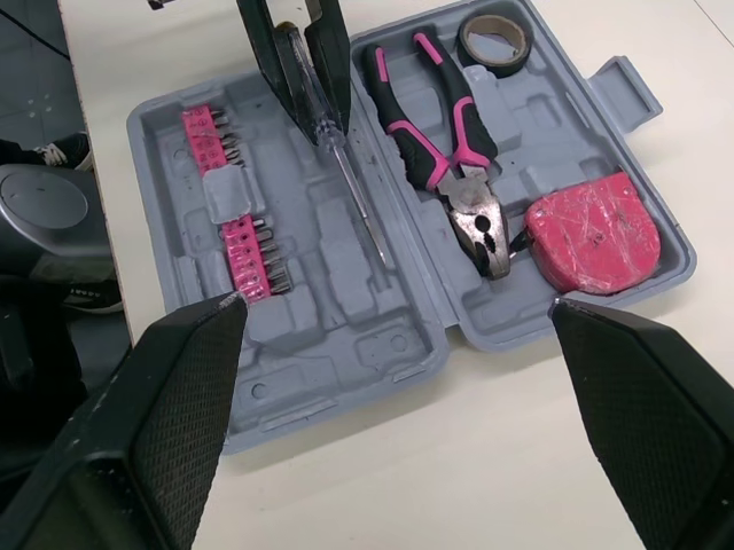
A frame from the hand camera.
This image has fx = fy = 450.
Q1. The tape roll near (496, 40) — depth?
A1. 262 mm

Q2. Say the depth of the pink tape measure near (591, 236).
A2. 210 mm

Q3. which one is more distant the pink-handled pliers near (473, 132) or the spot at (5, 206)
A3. the spot at (5, 206)

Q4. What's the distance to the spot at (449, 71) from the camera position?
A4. 243 mm

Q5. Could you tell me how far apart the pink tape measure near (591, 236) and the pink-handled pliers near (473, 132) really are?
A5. 78 mm

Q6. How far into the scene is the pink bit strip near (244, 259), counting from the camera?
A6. 218 mm

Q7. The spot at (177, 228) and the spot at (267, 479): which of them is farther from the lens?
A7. the spot at (177, 228)

